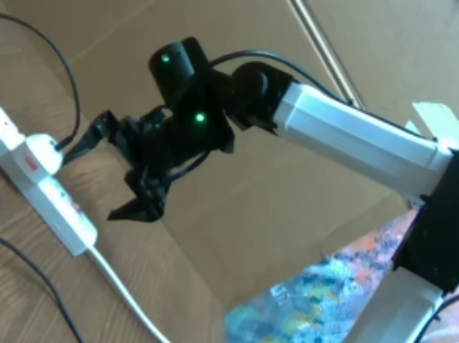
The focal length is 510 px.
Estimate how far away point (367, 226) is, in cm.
102.1
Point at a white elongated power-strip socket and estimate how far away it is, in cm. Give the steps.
Location: (25, 154)
Edge pixels: (21, 190), (62, 156)
Span in pixels = sqrt((62 - 21)^2 + (190 - 156)^2) = 53 px
Actual span ≈ 6.3 cm
Distance from the camera = focal length * actual span / span in pixels = 510 * 6.3 / 53 = 60.6 cm
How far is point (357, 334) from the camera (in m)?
0.507
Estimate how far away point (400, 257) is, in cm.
49.8
